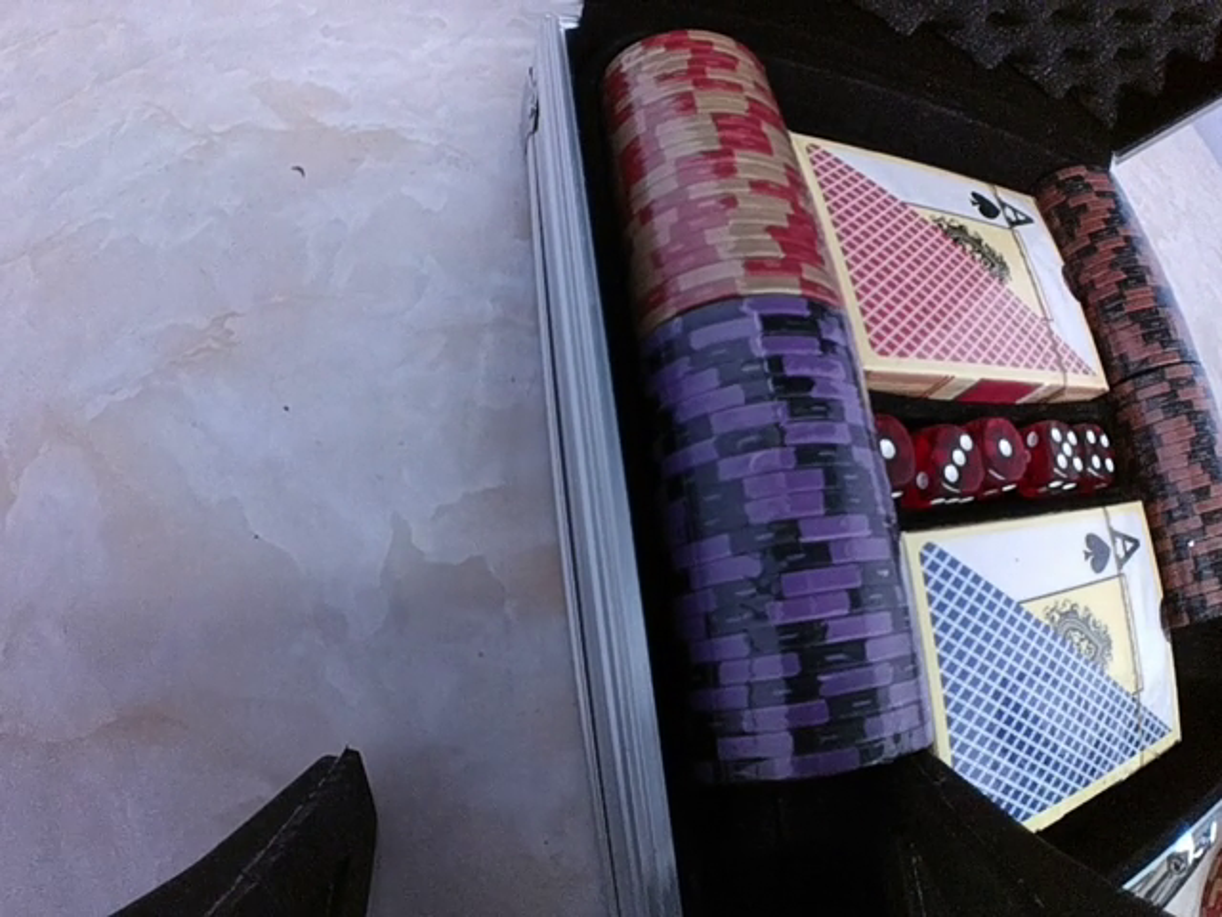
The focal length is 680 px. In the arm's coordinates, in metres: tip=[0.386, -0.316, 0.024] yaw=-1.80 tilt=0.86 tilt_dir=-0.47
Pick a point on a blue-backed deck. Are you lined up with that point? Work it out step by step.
Blue-backed deck: at (1024, 658)
Where the gripper would land if lowered straight down: (621, 793)
Offset right in the image ≈ 0.080 m
Offset up in the image ≈ 0.017 m
Image right, in the arm's axes = (cos(yaw), sin(yaw)) = (cos(-1.80), sin(-1.80)) = (-0.227, -0.974)
Image up, in the arm's axes = (-sin(yaw), cos(yaw)) = (0.974, -0.227)
Move = offset right · image right + offset up · image up = 0.080 · (-0.227, -0.974) + 0.017 · (0.974, -0.227) = (-0.002, -0.082) m
Target = tip + move = (0.386, -0.316) + (-0.002, -0.082) = (0.384, -0.398) m
Distance to move = √((-0.002)² + (-0.082)²) = 0.082 m
Lined up (within 0.02 m)? 0.082 ≥ 0.02, so no
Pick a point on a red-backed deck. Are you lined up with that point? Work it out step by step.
Red-backed deck: at (934, 277)
Where the gripper would land if lowered straight down: (621, 793)
Offset right in the image ≈ 0.073 m
Offset up in the image ≈ 0.101 m
Image right, in the arm's axes = (cos(yaw), sin(yaw)) = (cos(-1.80), sin(-1.80)) = (-0.227, -0.974)
Image up, in the arm's axes = (-sin(yaw), cos(yaw)) = (0.974, -0.227)
Move = offset right · image right + offset up · image up = 0.073 · (-0.227, -0.974) + 0.101 · (0.974, -0.227) = (0.082, -0.094) m
Target = tip + move = (0.386, -0.316) + (0.082, -0.094) = (0.468, -0.410) m
Distance to move = √(0.082² + (-0.094)²) = 0.125 m
Lined up (within 0.02 m)? 0.125 ≥ 0.02, so no
